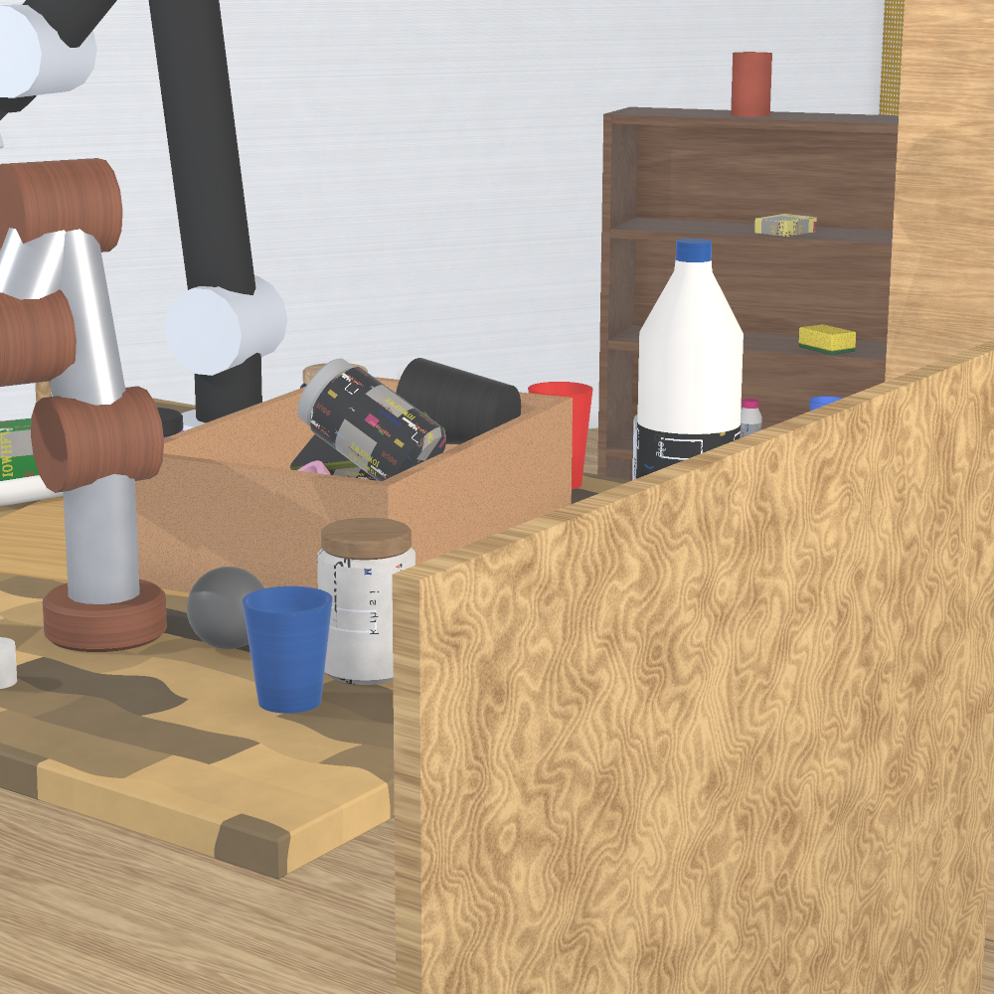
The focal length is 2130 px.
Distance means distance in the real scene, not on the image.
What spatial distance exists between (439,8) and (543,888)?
14.701ft

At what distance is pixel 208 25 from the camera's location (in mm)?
2257

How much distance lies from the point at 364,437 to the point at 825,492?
16.64 inches

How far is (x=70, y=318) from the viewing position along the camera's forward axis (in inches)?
66.03

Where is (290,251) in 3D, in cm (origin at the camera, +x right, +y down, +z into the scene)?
(-54.2, -64.4, 559.2)

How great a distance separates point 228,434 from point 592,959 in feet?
2.324

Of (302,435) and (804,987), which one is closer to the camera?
(804,987)

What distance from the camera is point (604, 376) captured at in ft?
13.153

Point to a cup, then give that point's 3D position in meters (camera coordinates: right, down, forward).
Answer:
(458, 399), at (-0.037, -0.094, 2.037)

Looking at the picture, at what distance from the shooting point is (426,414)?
77.32 inches

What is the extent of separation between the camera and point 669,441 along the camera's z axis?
1.789 m

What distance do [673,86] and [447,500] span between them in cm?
430.0

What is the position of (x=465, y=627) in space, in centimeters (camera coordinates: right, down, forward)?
(-1.9, 7.9, 128.6)

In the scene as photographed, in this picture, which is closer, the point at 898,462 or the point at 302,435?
the point at 898,462

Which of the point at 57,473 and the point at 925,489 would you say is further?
the point at 925,489

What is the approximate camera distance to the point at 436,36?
5625mm

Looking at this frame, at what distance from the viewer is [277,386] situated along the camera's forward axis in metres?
5.666

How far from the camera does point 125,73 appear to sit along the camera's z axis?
5293 millimetres
